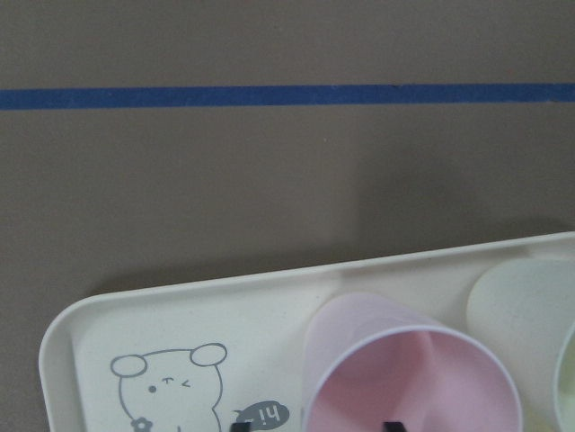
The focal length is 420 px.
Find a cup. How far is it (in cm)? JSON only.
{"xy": [384, 364], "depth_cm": 22.2}
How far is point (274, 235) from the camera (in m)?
0.217
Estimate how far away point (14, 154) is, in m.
0.205
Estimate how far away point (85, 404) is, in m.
0.215
